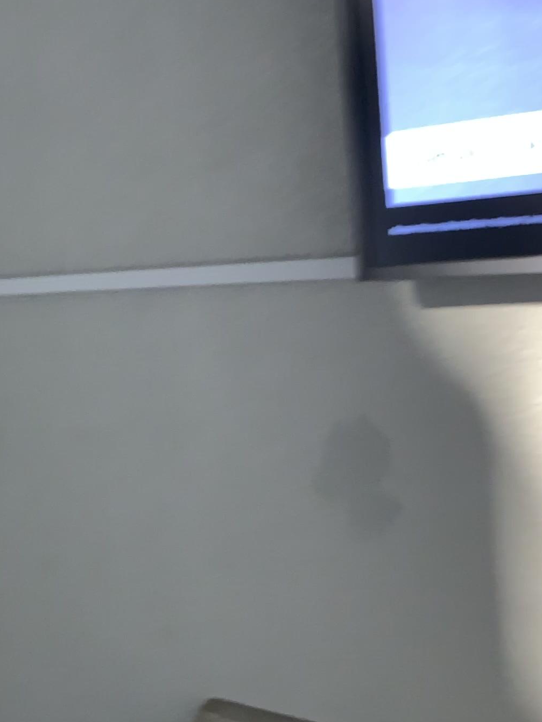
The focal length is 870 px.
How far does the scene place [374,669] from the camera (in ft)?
4.84

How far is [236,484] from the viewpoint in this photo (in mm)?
1539

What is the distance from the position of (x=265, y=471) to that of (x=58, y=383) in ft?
1.57

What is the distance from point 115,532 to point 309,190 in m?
0.79

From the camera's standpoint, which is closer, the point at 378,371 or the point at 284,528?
the point at 378,371

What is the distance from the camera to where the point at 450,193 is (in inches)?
45.6

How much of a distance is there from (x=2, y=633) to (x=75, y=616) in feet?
0.80

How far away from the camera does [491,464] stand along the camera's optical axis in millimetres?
1296

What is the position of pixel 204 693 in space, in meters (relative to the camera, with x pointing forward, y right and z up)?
(1.68, -0.13, -0.64)

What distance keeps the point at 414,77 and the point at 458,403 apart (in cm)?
47

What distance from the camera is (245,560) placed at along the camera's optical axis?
1.57m

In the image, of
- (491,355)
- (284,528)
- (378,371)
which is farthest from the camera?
(284,528)

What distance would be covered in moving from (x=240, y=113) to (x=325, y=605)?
0.83 metres

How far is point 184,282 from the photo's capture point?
1.50m

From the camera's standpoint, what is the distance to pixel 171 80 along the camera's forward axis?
1434 millimetres

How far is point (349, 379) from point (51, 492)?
0.74 meters

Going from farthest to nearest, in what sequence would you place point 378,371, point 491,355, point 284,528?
point 284,528, point 378,371, point 491,355

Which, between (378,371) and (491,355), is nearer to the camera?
(491,355)

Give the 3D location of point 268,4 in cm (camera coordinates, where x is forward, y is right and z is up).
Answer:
(132, 0, 55)

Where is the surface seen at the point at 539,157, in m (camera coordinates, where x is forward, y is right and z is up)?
(1.08, 0.33, 0.25)

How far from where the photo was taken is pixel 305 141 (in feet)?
4.38

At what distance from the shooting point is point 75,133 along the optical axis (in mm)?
1561
